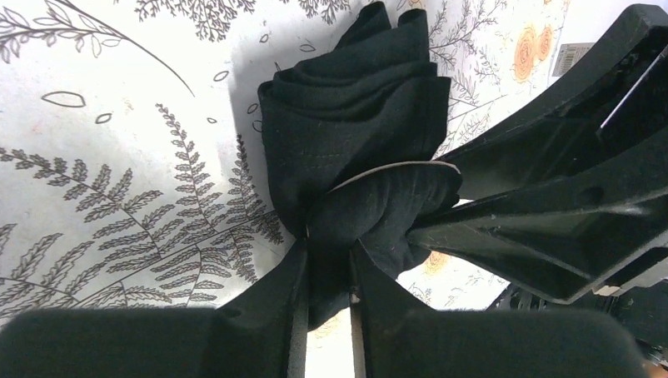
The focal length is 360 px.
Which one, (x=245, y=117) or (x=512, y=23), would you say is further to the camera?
(x=512, y=23)

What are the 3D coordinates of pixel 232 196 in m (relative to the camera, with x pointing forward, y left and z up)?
(0.130, 0.037, -0.003)

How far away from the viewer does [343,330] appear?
0.635ft

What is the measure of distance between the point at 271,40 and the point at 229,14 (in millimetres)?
17

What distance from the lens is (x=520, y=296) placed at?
15.37 inches

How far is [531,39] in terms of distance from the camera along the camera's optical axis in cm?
28.1

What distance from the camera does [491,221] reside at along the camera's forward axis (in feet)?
0.483

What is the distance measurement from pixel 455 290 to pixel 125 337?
0.286 metres

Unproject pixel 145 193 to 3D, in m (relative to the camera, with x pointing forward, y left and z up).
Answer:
(0.109, 0.057, -0.001)

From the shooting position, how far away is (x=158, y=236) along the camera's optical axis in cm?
11.4

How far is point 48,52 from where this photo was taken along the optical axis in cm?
8.7

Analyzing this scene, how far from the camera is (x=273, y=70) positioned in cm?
13.0

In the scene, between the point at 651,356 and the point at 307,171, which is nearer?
the point at 307,171

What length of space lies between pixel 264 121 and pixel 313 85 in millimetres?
22

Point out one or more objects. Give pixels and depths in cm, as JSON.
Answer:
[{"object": "black brief", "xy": [351, 118], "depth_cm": 13.7}]

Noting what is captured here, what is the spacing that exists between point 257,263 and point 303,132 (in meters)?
0.057

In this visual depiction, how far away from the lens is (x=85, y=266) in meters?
0.102

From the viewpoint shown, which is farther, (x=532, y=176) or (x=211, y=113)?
(x=532, y=176)
